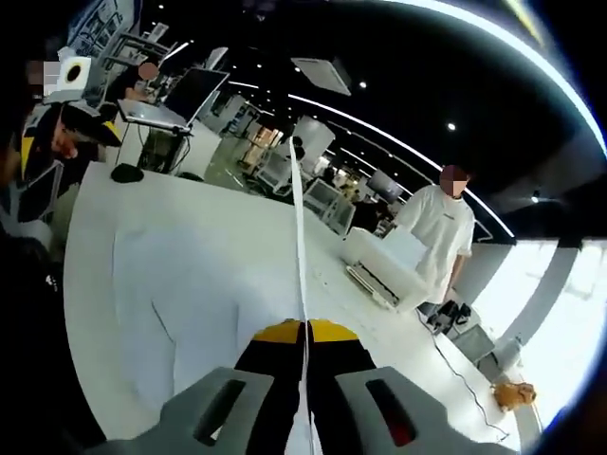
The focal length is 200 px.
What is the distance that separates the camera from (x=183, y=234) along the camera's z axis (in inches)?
13.93

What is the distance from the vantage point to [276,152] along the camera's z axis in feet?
9.641

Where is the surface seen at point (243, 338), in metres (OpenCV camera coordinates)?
(-0.088, 0.158, 0.249)

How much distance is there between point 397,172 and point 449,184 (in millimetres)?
4594

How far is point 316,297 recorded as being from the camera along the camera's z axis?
1.539ft

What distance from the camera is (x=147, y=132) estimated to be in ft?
3.870

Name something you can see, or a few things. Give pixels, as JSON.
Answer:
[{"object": "single sheet", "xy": [302, 246]}]

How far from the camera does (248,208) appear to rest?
2.281 ft

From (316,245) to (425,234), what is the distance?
2.096 feet

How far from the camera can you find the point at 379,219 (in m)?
2.354

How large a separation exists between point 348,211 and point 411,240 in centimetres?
134.9

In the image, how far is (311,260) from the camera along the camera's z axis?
645mm

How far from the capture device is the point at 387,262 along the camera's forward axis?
730 millimetres

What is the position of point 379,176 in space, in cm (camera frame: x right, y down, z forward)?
(123.1, -86.5, 300.5)

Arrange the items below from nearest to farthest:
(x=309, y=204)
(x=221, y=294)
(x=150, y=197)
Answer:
(x=221, y=294), (x=150, y=197), (x=309, y=204)

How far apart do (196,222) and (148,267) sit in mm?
200

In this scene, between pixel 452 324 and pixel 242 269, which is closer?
pixel 242 269

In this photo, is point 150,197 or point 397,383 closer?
point 397,383
